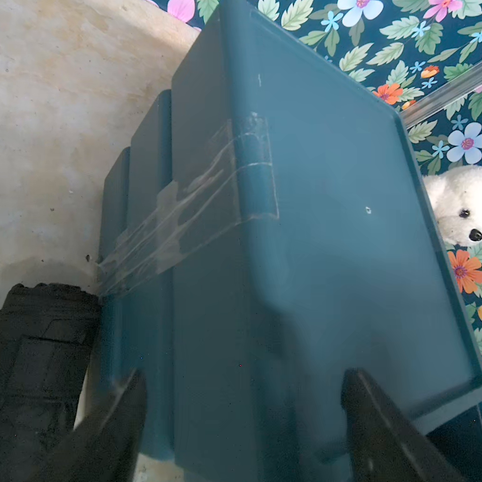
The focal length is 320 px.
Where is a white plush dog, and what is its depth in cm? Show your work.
Location: (468, 190)
Opposite edges: (458, 167), (481, 240)
Apparent span = sqrt((481 - 458)**2 + (240 - 167)**2) = 77 px
Real span ~ 11.8 cm
Depth = focal length * real span / apparent span = 320 * 11.8 / 77 = 49.0 cm
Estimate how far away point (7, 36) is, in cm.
31.6
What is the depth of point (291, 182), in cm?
13.9
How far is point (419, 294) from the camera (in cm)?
18.0
